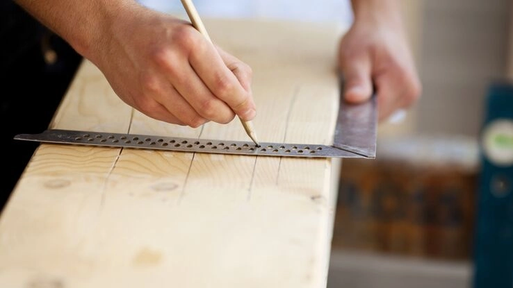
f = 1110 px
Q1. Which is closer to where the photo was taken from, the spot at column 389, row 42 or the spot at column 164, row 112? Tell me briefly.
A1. Going with the spot at column 164, row 112.

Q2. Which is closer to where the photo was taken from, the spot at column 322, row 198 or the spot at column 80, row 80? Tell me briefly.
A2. Going with the spot at column 322, row 198.

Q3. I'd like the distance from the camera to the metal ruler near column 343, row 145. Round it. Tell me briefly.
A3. Looks like 34 inches.

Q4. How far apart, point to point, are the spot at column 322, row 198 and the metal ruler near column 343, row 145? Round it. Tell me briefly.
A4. It comes to 4 inches.

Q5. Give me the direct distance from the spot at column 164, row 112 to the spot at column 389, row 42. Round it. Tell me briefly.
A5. 12 inches or so.

